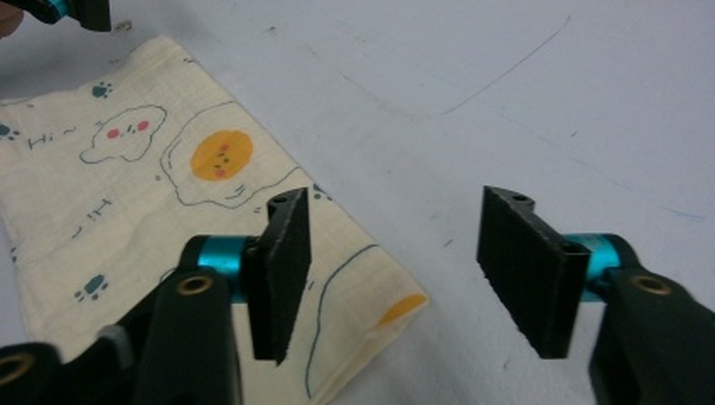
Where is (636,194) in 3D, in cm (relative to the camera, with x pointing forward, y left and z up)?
(16.0, -12.3, 0.3)

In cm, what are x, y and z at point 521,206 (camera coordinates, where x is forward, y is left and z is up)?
(8.9, -4.0, -0.1)

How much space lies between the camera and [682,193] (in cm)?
15.7

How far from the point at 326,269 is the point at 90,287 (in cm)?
12.4

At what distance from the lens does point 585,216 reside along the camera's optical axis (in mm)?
159

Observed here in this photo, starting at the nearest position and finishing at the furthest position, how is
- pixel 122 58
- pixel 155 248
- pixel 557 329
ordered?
pixel 557 329, pixel 155 248, pixel 122 58

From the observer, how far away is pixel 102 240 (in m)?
0.196

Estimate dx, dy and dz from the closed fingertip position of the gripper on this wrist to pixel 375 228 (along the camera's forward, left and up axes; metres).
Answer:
(0.060, 0.000, -0.006)

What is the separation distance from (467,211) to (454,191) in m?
0.013

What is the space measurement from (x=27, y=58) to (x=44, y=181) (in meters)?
0.190

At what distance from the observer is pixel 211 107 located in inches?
8.80

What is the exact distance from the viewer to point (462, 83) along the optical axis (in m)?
0.216

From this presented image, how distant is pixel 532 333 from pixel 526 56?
0.640ft

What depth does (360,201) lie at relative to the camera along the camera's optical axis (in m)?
0.182

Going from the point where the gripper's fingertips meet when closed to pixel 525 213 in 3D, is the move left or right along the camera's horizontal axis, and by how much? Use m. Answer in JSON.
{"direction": "right", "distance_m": 0.030}

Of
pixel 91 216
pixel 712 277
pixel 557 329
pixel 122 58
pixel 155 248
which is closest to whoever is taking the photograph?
pixel 557 329

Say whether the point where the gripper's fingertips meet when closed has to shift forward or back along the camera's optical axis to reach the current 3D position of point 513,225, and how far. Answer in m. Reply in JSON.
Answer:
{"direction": "back", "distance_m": 0.027}

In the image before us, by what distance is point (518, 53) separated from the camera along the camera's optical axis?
0.223 meters

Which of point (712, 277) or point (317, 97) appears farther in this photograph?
point (317, 97)

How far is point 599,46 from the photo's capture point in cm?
21.5

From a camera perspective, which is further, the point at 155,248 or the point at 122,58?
the point at 122,58

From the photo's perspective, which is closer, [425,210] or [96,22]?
[425,210]

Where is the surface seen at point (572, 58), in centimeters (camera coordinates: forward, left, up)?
(21.3, -12.6, 8.4)

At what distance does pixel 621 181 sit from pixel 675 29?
122 millimetres

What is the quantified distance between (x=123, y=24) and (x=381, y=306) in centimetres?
36.1

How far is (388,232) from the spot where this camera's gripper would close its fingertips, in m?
0.058

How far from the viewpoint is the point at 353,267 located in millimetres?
150
